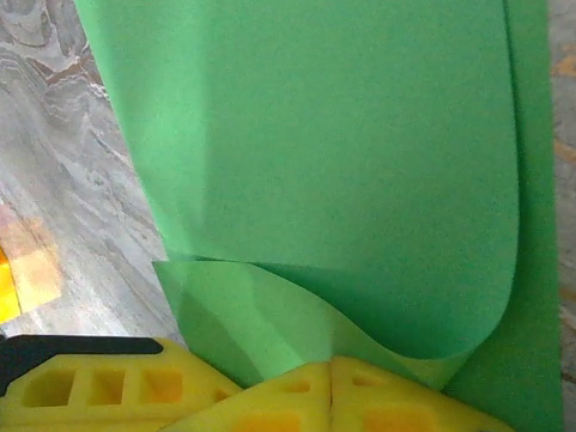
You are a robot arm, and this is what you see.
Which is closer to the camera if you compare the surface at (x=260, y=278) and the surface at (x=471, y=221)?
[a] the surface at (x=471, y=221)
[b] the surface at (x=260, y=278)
[a] the surface at (x=471, y=221)
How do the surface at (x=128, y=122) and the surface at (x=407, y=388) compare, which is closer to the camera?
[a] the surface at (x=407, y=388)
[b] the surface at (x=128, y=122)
[a] the surface at (x=407, y=388)
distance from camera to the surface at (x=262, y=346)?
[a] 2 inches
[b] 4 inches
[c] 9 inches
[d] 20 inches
[b] 4 inches
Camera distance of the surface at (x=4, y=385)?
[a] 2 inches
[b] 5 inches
[b] 5 inches
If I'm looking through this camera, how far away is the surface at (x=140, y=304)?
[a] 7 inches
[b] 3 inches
[a] 7 inches
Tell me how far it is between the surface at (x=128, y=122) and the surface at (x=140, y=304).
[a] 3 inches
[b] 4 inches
[a] 3 inches
